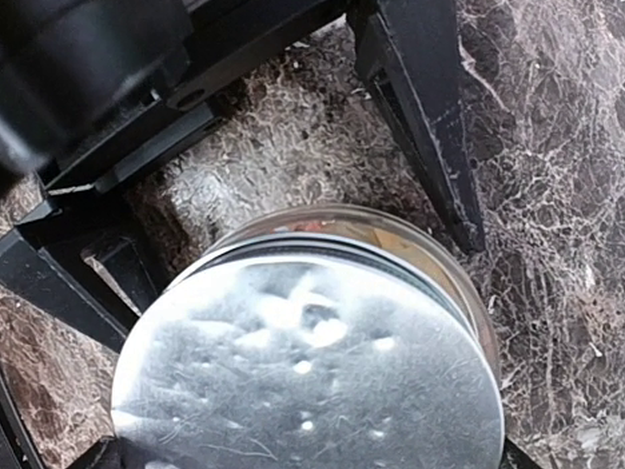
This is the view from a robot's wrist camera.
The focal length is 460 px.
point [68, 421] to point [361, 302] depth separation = 4 inches
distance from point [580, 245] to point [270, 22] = 5 inches
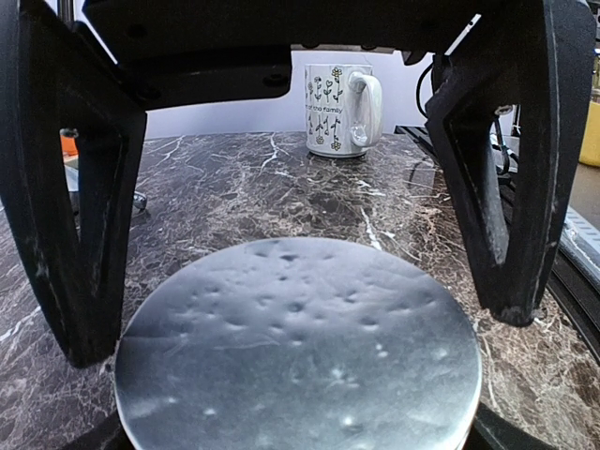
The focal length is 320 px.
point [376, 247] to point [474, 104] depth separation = 6 inches
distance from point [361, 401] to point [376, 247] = 7 inches
